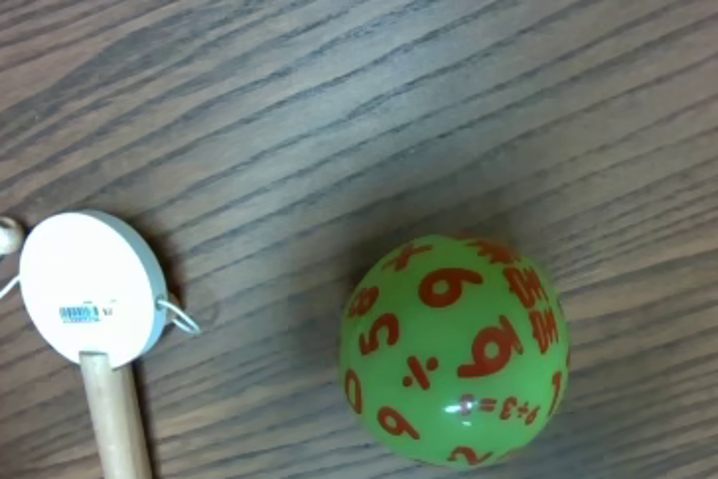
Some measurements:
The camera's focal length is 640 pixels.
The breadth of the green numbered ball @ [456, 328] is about 5.8 cm.
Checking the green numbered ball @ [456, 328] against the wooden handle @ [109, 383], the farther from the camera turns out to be the wooden handle.
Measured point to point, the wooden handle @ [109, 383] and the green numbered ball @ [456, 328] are 12.2 cm apart.
